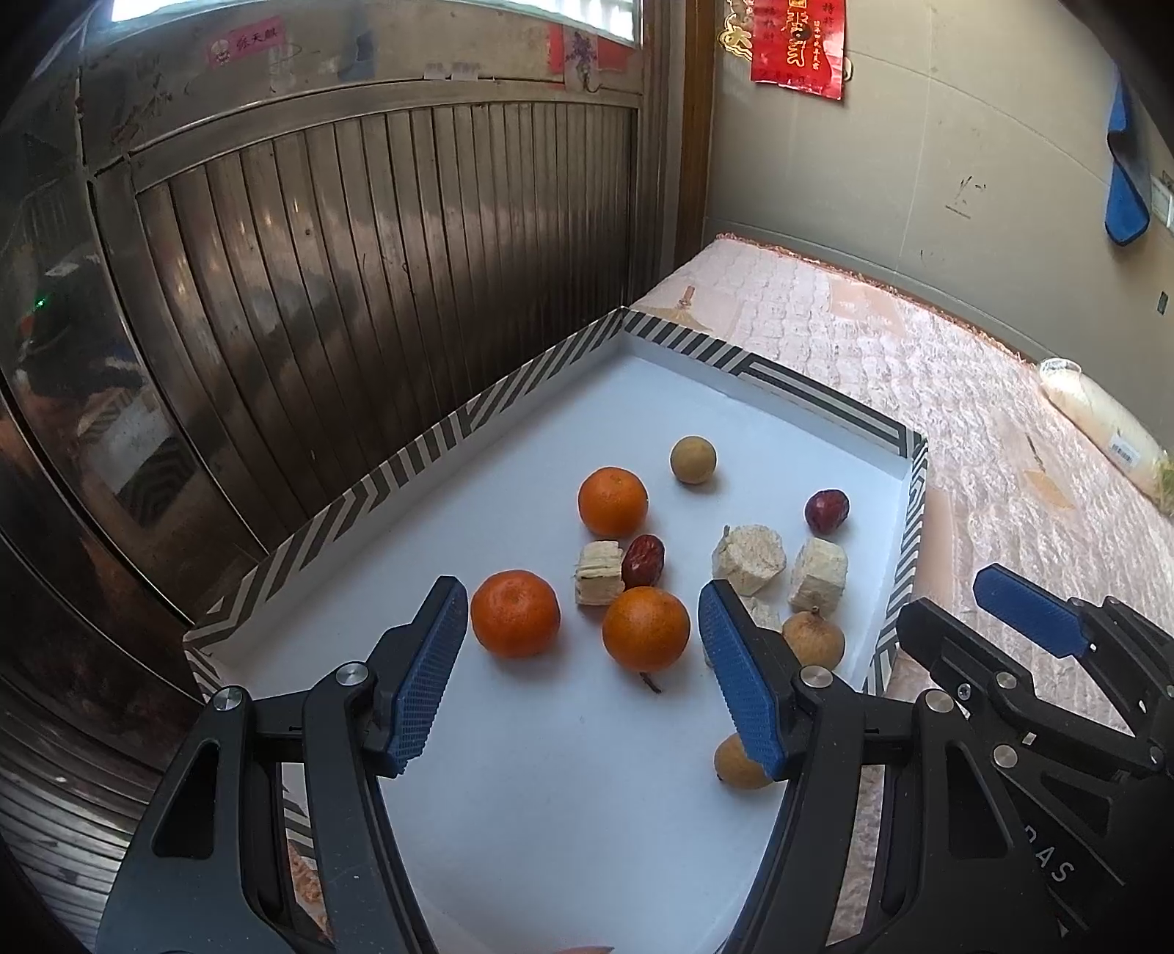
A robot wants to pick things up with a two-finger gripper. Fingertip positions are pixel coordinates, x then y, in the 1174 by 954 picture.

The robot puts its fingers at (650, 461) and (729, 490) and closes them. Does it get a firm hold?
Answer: Yes

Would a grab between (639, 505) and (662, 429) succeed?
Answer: No

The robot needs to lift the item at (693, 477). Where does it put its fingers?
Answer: [[643, 490], [732, 454]]

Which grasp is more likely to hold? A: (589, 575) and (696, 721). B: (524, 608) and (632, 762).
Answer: A

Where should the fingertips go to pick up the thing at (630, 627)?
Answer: [[577, 623], [708, 661]]

